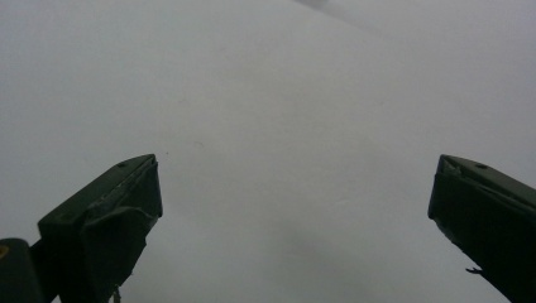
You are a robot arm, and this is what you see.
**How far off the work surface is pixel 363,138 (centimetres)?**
0.0

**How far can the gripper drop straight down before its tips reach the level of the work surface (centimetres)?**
5.6

